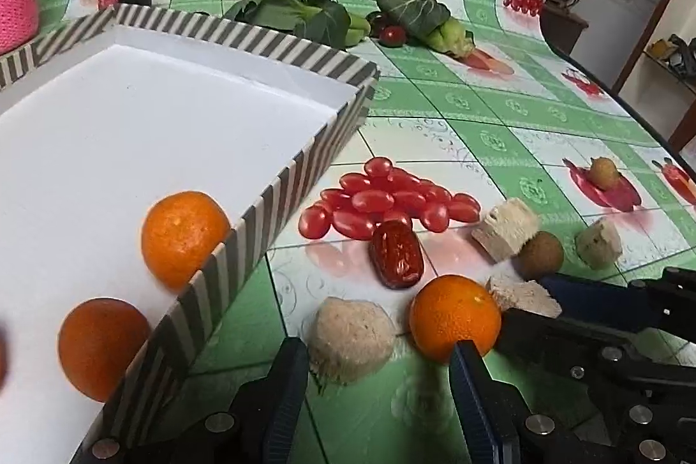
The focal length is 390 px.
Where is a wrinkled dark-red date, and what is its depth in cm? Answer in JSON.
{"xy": [397, 256], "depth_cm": 15.1}
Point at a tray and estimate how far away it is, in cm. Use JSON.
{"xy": [255, 89], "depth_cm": 22.2}
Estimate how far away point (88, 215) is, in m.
0.14
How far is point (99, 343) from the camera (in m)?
0.09
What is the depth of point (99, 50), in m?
0.22
